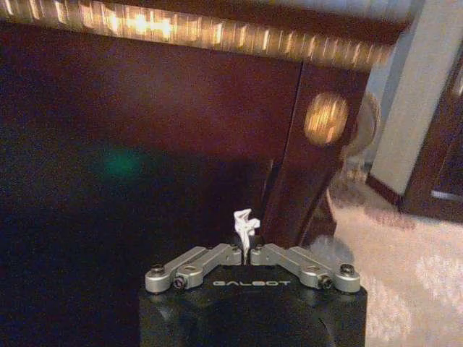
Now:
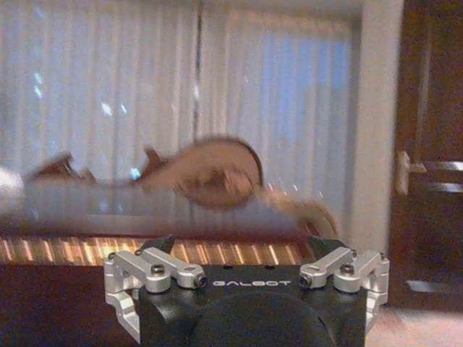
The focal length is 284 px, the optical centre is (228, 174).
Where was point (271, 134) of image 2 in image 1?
hidden
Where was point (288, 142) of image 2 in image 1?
hidden
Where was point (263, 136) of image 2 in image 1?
hidden
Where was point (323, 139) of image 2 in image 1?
hidden
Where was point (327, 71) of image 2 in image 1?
out of view
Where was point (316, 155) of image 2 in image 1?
hidden
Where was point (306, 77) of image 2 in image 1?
out of view
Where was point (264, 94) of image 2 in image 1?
out of view
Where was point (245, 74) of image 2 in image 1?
out of view
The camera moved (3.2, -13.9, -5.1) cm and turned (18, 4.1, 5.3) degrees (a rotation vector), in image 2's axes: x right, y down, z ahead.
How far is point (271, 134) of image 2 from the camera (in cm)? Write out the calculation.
In image 1: hidden, so can't triangulate
Depth ≈ 265.6 cm
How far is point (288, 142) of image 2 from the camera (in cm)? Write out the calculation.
In image 1: hidden, so can't triangulate
Depth ≈ 267.3 cm
